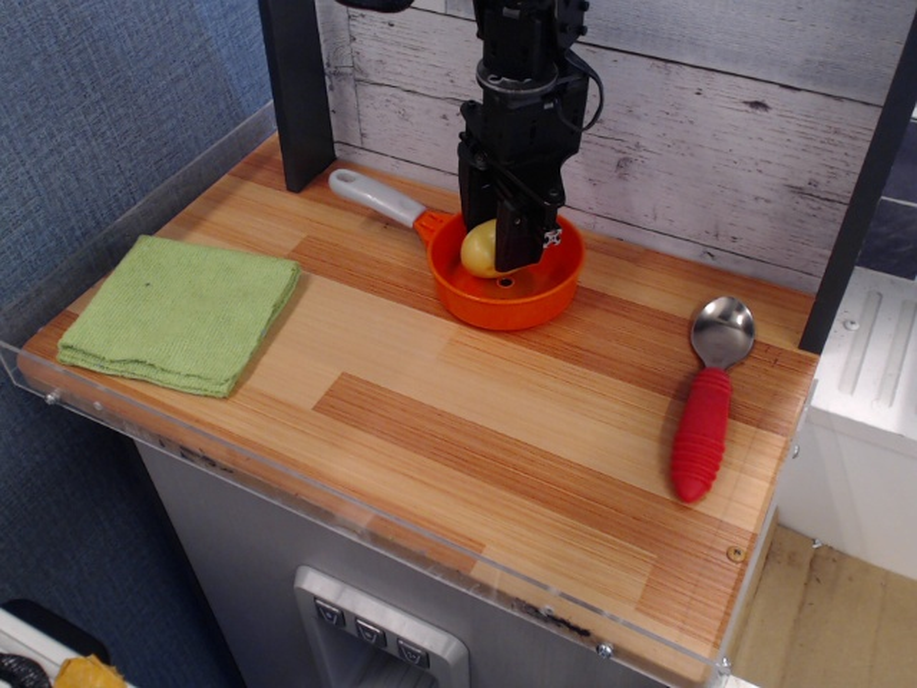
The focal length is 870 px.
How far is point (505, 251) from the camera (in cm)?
47.0
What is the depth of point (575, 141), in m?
0.46
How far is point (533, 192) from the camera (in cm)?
43.3
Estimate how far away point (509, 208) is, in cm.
44.9
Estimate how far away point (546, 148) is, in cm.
45.1
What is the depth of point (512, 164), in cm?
44.8
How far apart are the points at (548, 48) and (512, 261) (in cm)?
11.3
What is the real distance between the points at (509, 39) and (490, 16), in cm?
1.3
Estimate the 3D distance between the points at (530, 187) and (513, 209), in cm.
1.7
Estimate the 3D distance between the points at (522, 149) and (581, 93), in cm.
4.0
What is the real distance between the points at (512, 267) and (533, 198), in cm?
4.6
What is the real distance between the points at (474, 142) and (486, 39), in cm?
8.1
